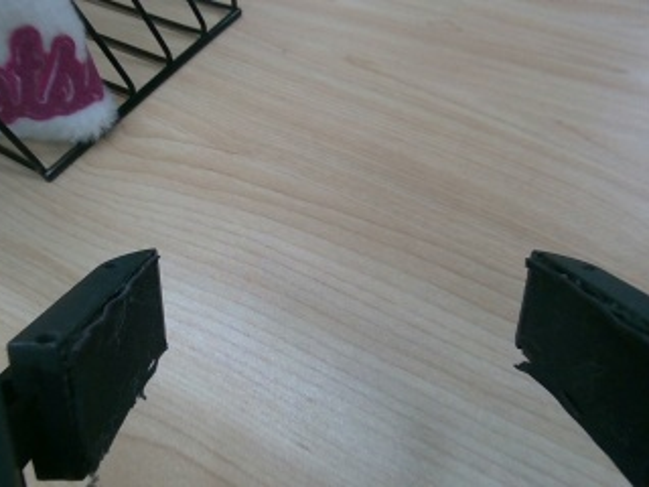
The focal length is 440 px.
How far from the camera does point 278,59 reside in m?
0.252

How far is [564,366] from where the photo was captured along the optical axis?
8.4 cm

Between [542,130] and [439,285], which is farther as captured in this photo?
[542,130]

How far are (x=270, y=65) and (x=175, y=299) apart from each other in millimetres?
149

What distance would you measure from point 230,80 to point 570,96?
0.182 metres

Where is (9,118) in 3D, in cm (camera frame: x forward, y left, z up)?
(19.4, 14.5, 5.7)

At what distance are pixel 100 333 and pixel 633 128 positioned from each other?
254 millimetres

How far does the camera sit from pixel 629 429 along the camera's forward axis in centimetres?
7.0

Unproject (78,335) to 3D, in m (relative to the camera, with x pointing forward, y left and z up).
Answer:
(0.063, 0.036, -0.014)

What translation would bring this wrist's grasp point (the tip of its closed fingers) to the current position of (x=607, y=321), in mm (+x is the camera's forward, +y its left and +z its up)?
(-39, -43, -6)

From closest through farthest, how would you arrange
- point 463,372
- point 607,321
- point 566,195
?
point 607,321 < point 463,372 < point 566,195

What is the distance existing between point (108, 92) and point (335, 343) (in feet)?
0.555

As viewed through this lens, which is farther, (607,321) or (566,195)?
(566,195)

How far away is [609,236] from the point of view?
0.189 m

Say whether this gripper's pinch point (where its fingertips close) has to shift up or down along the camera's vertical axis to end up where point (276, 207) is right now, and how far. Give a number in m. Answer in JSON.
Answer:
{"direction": "up", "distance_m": 0.022}

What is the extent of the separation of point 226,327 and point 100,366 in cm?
9.6

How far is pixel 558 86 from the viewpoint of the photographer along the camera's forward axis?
241 millimetres

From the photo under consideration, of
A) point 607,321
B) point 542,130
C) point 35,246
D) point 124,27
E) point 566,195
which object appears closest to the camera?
point 607,321

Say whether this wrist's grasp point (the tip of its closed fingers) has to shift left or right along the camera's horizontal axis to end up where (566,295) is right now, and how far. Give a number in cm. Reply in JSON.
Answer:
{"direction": "right", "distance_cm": 4.1}

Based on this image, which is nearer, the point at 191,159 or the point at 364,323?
the point at 364,323

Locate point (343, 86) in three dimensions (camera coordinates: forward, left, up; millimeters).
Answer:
(240, -10, 85)

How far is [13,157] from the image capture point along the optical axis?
208 millimetres

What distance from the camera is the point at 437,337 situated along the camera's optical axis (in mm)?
164

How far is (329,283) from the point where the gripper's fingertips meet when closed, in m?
0.063

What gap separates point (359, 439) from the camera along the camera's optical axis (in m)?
0.144

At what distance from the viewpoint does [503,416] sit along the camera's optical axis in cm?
14.9

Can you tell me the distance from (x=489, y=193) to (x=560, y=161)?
4.2 centimetres
